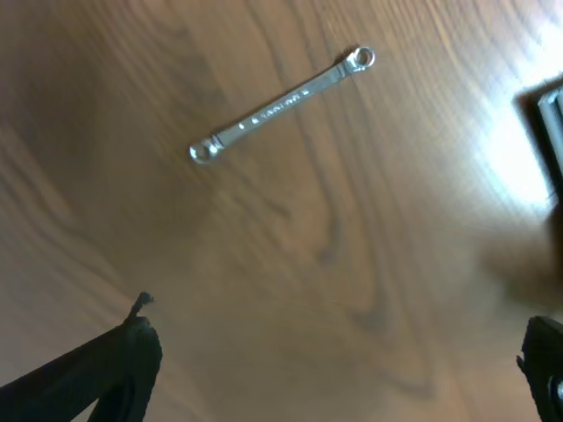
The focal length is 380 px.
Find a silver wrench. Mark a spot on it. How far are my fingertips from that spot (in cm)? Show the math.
Where the fingertips would meet: at (337, 349), depth ≈ 9.5 cm
Silver wrench: at (355, 63), depth ≈ 28.0 cm
Forward = object depth − fingertip depth = 28.0 − 9.5 = 18.5 cm
Right of the fingertips ≈ 1.4 cm
Down from the fingertips ≈ -14.2 cm
Distance = √(forward² + right² + down²) = √(18.5² + 1.4² + (-14.2)²) = 23.4 cm
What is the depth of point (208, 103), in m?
0.305
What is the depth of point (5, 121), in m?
0.322
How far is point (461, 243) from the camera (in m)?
0.323
